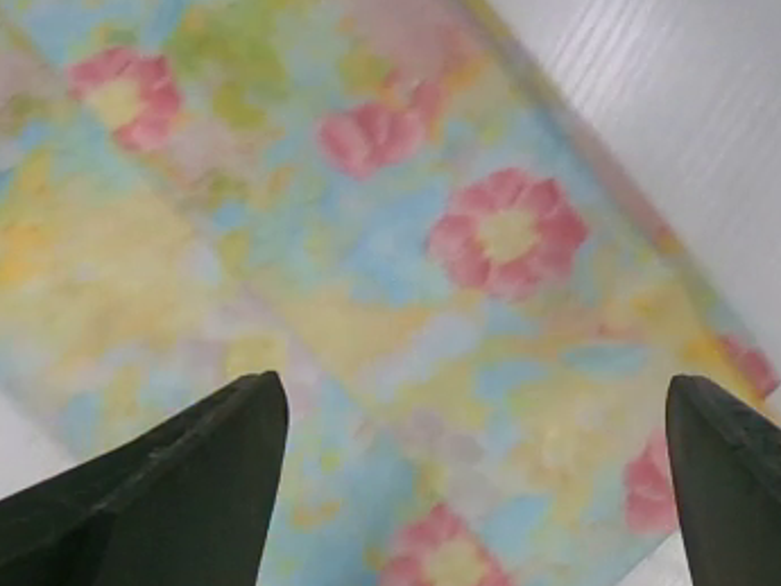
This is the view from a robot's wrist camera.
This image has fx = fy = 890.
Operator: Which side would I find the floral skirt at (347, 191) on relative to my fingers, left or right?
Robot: left
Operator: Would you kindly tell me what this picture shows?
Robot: A pastel fabric item with pink flowers lies on a white surface, with two dark gripper fingers reaching in at the lower corners.
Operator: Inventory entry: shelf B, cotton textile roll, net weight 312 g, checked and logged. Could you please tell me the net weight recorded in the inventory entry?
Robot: The recorded net weight is 312 g.
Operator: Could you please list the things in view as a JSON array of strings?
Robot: ["floral fabric item", "white surface", "two dark gripper fingers"]
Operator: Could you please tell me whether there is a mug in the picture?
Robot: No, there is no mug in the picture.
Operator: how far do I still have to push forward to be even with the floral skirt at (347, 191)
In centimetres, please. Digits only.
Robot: 15.0
